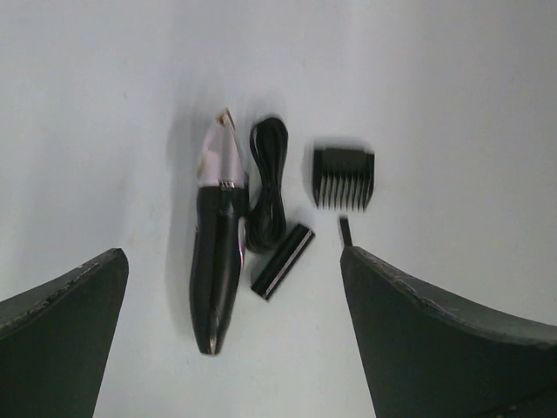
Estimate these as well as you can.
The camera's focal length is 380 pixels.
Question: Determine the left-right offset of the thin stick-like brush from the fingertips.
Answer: right by 9.0 centimeters

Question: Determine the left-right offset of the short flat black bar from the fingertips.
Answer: right by 3.8 centimeters

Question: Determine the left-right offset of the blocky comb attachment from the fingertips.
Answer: right by 8.7 centimeters

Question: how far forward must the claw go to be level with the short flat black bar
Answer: 7.4 centimeters

